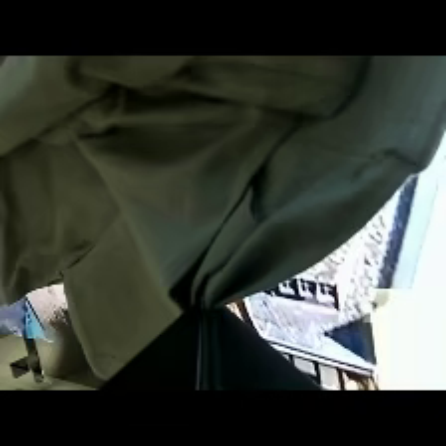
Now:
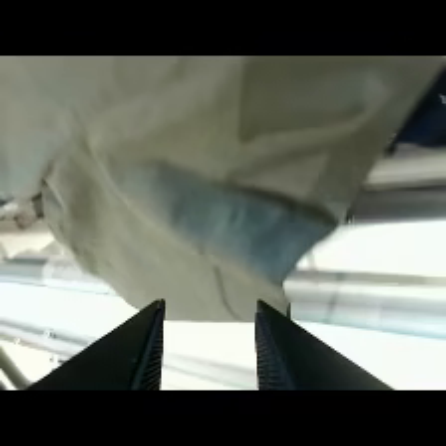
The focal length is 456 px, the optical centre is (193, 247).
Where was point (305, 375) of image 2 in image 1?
on the gripper
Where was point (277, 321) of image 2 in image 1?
on the gripper
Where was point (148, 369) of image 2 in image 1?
on the gripper
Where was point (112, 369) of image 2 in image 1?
on the gripper
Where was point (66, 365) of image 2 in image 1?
on the gripper
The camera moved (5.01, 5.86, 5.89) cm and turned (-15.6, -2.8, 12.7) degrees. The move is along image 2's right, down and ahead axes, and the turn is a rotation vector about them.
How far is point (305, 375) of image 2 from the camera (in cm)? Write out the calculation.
Same point in image 1: it moves with the camera, so can't triangulate
Depth by eye: about 10.8 cm
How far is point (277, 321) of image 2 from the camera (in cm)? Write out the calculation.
Same point in image 1: it moves with the camera, so can't triangulate
Depth by eye: about 14.3 cm
